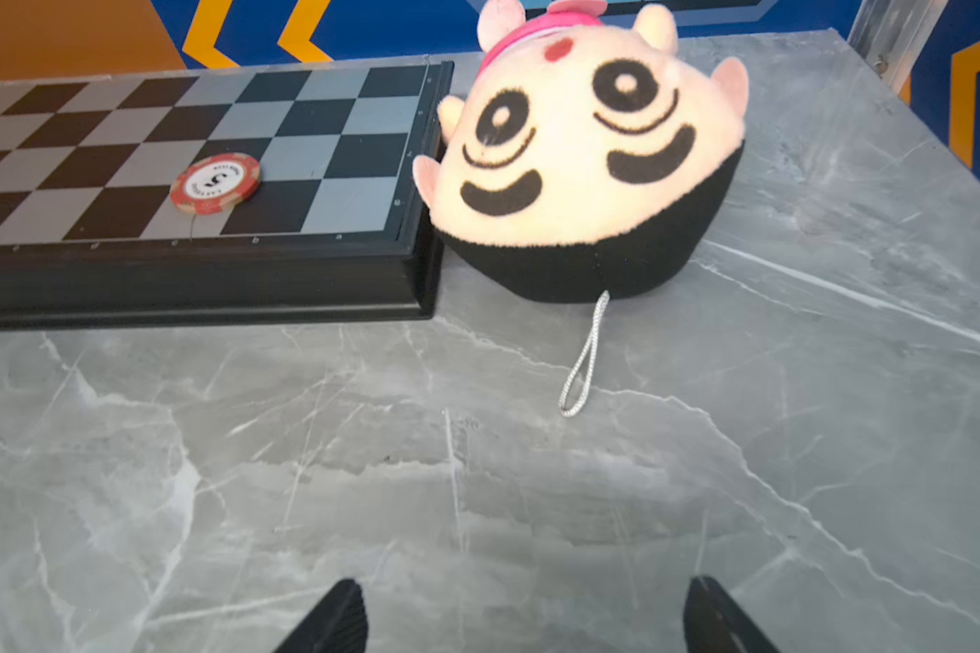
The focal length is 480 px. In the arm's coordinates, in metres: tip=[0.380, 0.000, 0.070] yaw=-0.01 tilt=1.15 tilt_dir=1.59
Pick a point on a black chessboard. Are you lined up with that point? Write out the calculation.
Black chessboard: at (81, 139)
Spot straight below the gripper: (532, 649)
Error right in the picture ≈ -0.239 m
Error up in the picture ≈ 0.218 m
Picture right, in the arm's axes = (cos(yaw), sin(yaw)) = (cos(-0.01), sin(-0.01)) = (1.000, -0.010)
Picture up, in the arm's axes = (-sin(yaw), cos(yaw)) = (0.010, 1.000)
Move = error right * picture right + error up * picture up = -0.239 * (1.000, -0.010) + 0.218 * (0.010, 1.000) = (-0.237, 0.220) m
New position = tip + move = (0.380, 0.000) + (-0.237, 0.220) = (0.143, 0.220) m
Length of the move = sqrt((-0.237)^2 + 0.220^2) = 0.323 m
Lined up (within 0.02 m)? 0.323 >= 0.02, so no
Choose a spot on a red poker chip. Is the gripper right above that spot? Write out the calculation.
Red poker chip: at (216, 182)
Spot straight below the gripper: (532, 649)
Error right in the picture ≈ -0.143 m
Error up in the picture ≈ 0.169 m
Picture right, in the arm's axes = (cos(yaw), sin(yaw)) = (cos(-0.01), sin(-0.01)) = (1.000, -0.010)
Picture up, in the arm's axes = (-sin(yaw), cos(yaw)) = (0.010, 1.000)
Move = error right * picture right + error up * picture up = -0.143 * (1.000, -0.010) + 0.169 * (0.010, 1.000) = (-0.141, 0.170) m
New position = tip + move = (0.380, 0.000) + (-0.141, 0.170) = (0.239, 0.170) m
Length of the move = sqrt((-0.141)^2 + 0.170^2) = 0.221 m
Lined up (within 0.02 m)? 0.221 >= 0.02, so no
